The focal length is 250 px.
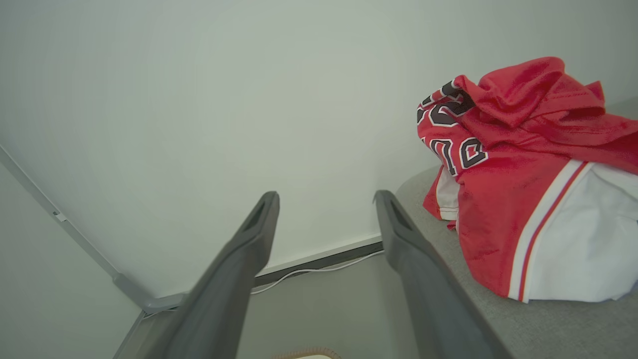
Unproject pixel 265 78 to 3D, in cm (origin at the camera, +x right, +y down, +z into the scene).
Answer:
(-11.5, -21.4, 51.9)

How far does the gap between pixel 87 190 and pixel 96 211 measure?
2.64 inches

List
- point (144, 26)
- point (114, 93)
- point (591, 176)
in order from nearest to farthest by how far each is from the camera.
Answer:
point (591, 176), point (144, 26), point (114, 93)

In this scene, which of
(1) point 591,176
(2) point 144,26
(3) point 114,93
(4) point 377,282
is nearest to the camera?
(1) point 591,176

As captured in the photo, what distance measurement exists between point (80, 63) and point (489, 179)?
0.749m

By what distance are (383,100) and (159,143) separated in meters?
0.529

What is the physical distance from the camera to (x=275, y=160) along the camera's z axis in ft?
1.988

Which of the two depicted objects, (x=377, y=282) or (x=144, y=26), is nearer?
(x=144, y=26)

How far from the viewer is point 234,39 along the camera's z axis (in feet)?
1.582

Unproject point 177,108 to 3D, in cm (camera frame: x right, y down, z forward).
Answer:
(-31.7, -15.6, 54.1)

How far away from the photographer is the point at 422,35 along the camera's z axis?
0.484m

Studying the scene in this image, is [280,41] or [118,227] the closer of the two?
[280,41]

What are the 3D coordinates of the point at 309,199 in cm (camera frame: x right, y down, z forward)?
(-2.6, 5.4, 65.9)

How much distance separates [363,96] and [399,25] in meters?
0.149

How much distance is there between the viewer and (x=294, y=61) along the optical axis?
505mm

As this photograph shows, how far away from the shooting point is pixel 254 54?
496mm

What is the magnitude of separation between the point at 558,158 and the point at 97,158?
84.6 centimetres

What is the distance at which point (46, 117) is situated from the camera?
534mm

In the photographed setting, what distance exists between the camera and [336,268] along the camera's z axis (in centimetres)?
73.4

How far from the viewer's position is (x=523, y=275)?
208 mm

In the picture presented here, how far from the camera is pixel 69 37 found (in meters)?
0.464

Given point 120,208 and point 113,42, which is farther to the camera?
point 120,208

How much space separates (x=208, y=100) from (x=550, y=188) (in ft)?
1.901
